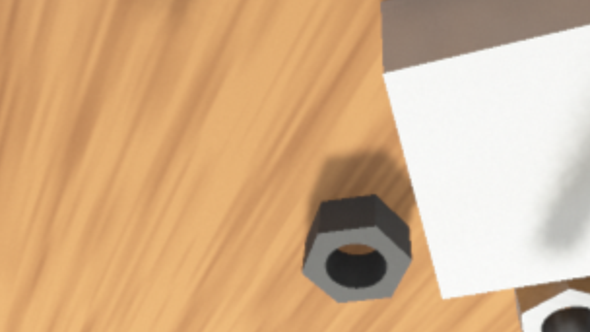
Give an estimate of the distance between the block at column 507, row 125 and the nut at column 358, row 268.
About 0.075 m

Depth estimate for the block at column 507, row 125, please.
About 0.116 m

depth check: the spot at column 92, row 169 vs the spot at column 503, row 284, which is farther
The spot at column 92, row 169

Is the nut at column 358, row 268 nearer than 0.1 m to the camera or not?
No

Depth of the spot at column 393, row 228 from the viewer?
About 0.166 m

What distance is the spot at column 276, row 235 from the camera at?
About 0.182 m

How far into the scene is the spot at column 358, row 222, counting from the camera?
About 0.162 m

